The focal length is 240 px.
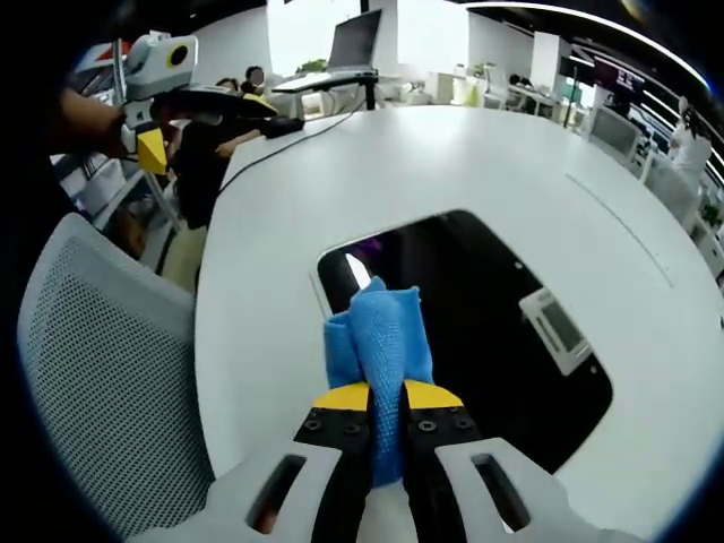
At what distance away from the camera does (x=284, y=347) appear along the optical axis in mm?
150

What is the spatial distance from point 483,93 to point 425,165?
12.167ft

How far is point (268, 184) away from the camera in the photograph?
0.293 meters

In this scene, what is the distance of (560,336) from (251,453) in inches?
8.89

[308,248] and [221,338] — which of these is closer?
[221,338]

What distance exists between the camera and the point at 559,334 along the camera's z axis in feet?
0.448

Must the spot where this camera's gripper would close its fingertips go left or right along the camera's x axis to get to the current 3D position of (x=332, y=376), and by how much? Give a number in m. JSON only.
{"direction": "left", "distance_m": 0.036}

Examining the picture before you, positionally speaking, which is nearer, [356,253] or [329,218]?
[356,253]

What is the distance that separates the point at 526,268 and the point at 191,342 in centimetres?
29.9

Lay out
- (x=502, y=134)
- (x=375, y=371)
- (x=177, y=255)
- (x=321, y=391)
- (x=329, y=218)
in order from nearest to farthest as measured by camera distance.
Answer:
(x=375, y=371) → (x=321, y=391) → (x=329, y=218) → (x=502, y=134) → (x=177, y=255)

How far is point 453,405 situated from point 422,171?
282 mm

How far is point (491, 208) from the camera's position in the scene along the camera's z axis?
23.4 centimetres

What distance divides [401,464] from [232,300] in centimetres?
17.5

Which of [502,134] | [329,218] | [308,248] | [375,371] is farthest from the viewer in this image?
[502,134]

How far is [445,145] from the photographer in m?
0.351

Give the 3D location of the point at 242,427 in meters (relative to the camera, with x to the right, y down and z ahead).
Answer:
(-0.086, 0.096, 0.114)

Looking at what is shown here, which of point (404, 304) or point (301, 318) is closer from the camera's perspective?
point (404, 304)

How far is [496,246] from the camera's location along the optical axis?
0.192 m

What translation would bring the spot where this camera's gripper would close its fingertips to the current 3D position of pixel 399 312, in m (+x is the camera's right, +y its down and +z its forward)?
(0.002, -0.035, 0.006)

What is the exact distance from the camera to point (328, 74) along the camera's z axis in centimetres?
64.0

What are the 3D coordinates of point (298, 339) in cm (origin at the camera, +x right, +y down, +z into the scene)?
(-5.4, 4.3, 15.3)

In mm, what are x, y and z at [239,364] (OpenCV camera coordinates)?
(-97, 62, 141)

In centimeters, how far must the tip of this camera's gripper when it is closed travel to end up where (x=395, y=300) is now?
4.4

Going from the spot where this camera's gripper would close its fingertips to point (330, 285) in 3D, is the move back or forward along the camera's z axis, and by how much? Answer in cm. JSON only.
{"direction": "forward", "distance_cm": 4.7}

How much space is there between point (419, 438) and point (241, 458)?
0.123 m

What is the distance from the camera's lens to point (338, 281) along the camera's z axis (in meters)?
0.177

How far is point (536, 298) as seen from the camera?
0.515ft
